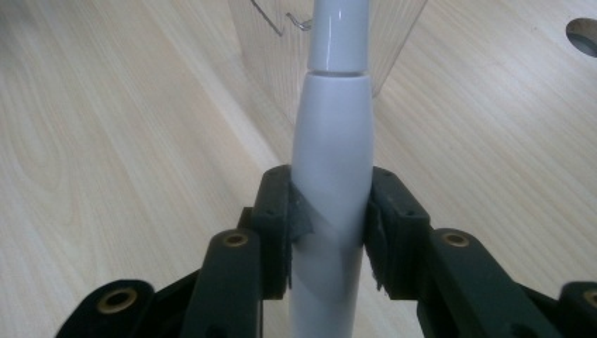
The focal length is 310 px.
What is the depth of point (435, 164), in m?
0.228
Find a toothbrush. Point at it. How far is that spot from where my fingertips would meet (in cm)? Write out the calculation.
Where the fingertips would meet: pixel (322, 186), depth ≈ 11.2 cm
Toothbrush: pixel (332, 151), depth ≈ 8.2 cm
Forward = object depth - fingertip depth = 8.2 - 11.2 = -3.0 cm
Right of the fingertips ≈ 0.1 cm
Down from the fingertips ≈ -1.1 cm
Distance = √(forward² + right² + down²) = √((-3.0)² + 0.1² + (-1.1)²) = 3.2 cm
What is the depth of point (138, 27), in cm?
27.3
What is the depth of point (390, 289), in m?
0.077
